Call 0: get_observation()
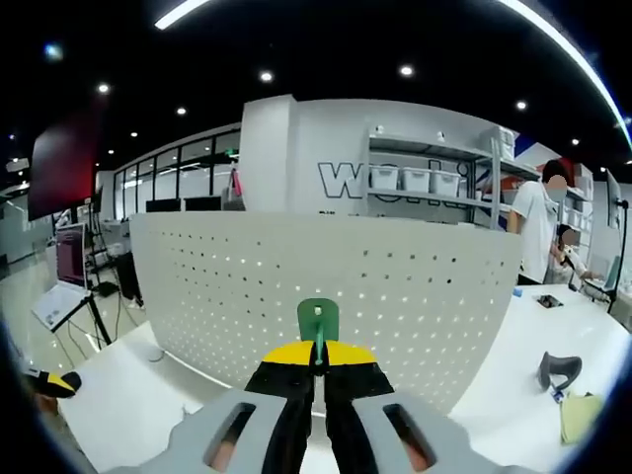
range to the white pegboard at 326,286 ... 10 inches
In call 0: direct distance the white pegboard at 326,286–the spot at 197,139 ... 178 inches
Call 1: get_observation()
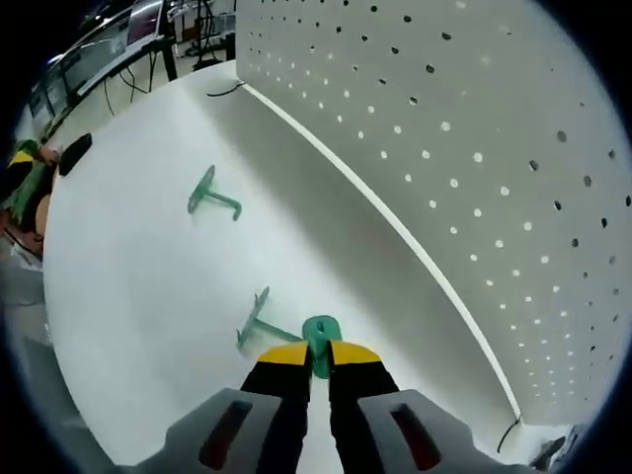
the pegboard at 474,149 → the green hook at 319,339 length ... 6 inches
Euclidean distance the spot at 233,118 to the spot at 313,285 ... 9 inches
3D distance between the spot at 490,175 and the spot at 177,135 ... 12 inches
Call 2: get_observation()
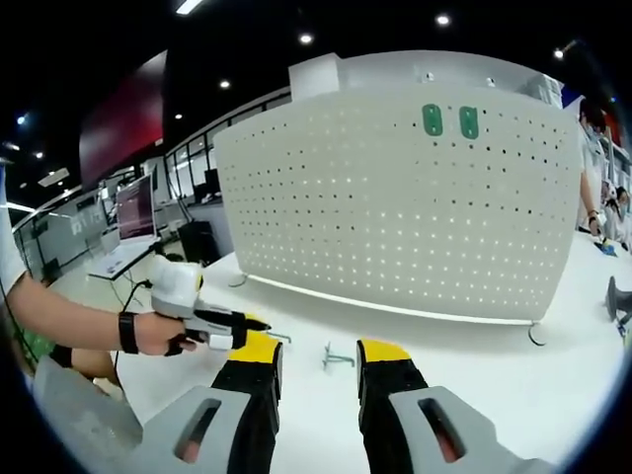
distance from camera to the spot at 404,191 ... 11 inches
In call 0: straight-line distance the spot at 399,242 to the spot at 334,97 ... 115 inches
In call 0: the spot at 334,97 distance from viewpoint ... 92 inches
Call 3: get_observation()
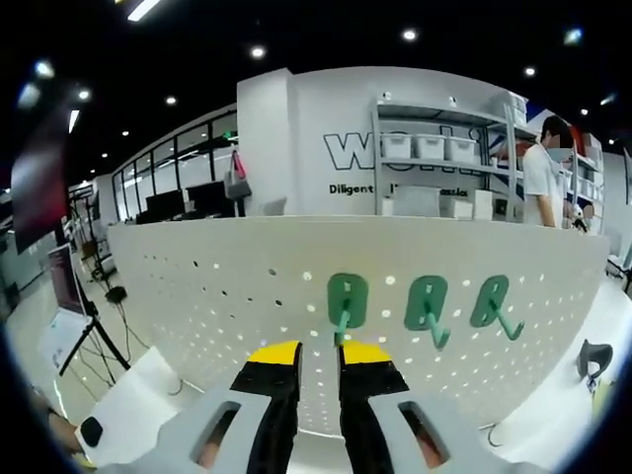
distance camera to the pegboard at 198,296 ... 7 inches
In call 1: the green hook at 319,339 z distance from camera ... 5 inches
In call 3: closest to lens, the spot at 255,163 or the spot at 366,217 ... The spot at 366,217
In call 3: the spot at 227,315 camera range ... 7 inches
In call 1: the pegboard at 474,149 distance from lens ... 3 inches
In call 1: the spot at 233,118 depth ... 8 inches
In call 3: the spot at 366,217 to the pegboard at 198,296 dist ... 7 inches
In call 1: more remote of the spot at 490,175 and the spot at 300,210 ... The spot at 300,210
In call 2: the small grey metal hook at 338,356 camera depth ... 11 inches
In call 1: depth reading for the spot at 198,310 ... 5 inches
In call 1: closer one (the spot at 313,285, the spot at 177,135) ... The spot at 313,285
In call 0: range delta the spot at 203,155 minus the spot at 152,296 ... 119 inches
